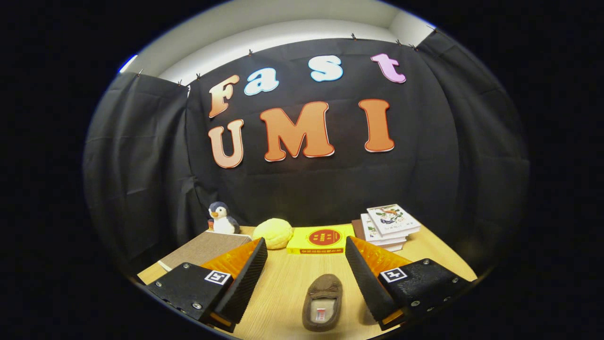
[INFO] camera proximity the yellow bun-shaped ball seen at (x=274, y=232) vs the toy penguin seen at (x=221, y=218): The yellow bun-shaped ball.
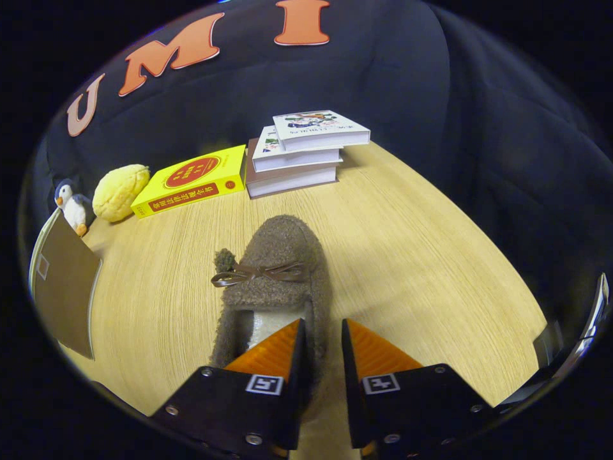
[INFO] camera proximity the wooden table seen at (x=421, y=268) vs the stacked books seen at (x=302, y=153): The wooden table.
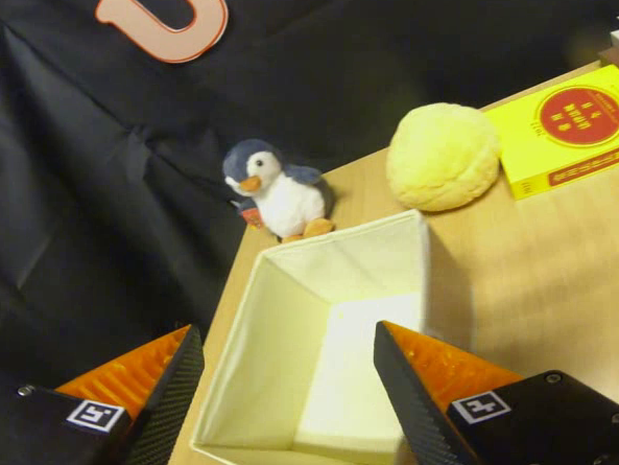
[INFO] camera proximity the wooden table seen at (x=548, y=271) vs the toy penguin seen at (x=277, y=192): The wooden table.
